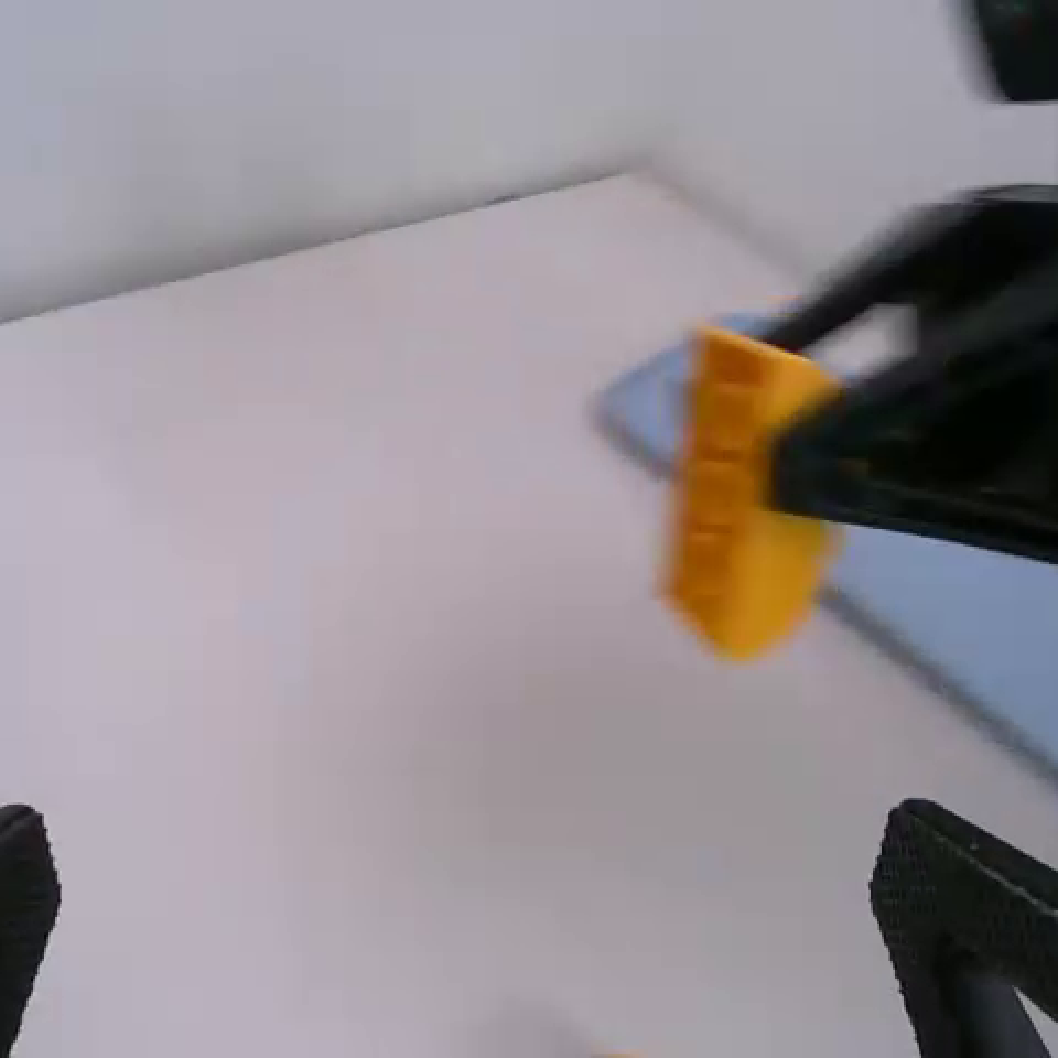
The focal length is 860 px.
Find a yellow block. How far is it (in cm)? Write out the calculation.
Pixel: (746, 571)
Opposite edges: (739, 658), (775, 347)
Size in pixels = √((775 - 739)² + (658 - 347)²) = 313 px
Actual size ≈ 6.3 cm
Depth = focal length × actual size / size in pixels = 860 × 6.3 / 313 = 17.3 cm
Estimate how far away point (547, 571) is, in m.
0.409
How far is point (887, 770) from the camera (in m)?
0.397
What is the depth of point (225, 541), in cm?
35.7
